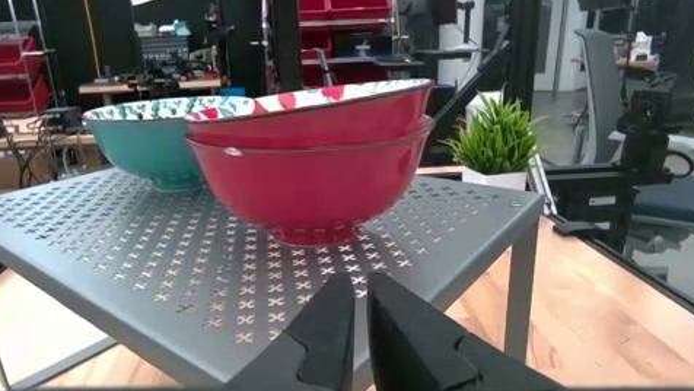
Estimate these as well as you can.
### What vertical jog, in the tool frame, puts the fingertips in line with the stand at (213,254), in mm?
38 down

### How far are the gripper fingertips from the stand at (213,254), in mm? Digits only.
128

